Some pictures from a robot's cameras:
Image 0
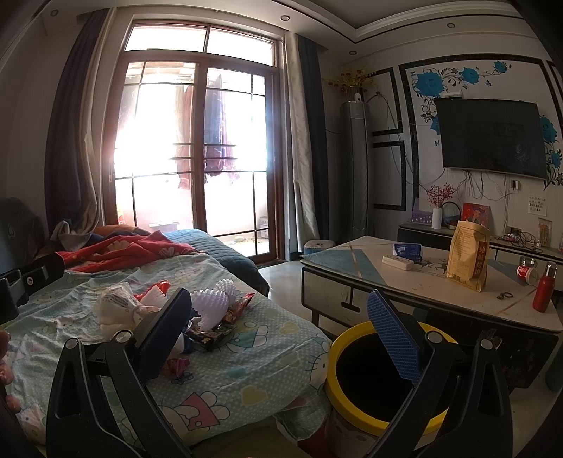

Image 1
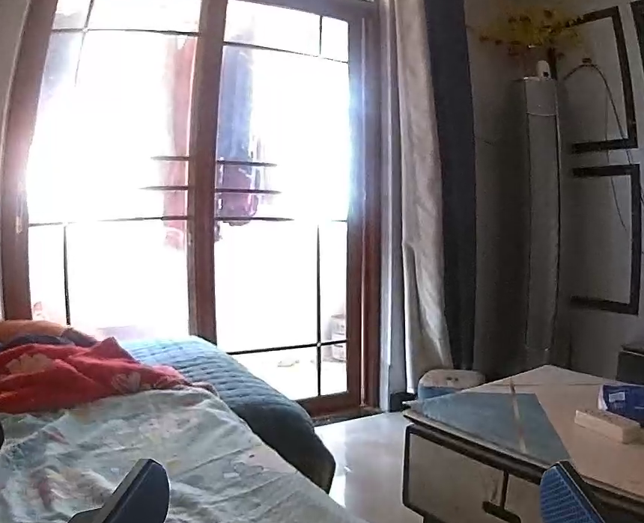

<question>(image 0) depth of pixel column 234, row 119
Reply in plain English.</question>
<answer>Approximately 1.90 meters.</answer>
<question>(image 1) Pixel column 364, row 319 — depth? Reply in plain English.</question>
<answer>That's 2.29 meters.</answer>
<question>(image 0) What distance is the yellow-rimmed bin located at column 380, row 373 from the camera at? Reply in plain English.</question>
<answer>About 0.38 meters from the camera.</answer>
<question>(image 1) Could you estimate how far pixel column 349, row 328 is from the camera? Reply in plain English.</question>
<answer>Close to 2.31 meters.</answer>
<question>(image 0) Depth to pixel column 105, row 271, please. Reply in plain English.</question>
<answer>About 0.47 meters.</answer>
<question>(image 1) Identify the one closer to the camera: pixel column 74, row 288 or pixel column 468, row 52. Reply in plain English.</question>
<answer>Pixel column 74, row 288 is nearer.</answer>
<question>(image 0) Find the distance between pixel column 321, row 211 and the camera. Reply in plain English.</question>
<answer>Depth: 2.21 meters.</answer>
